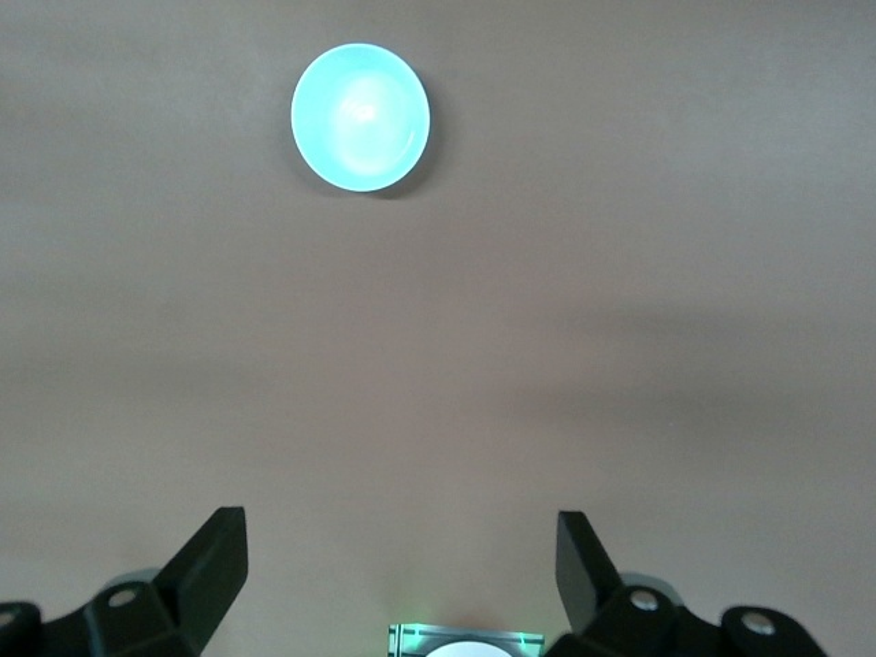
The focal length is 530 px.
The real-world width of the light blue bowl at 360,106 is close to 11.9cm.
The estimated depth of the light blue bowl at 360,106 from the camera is 49.0cm.
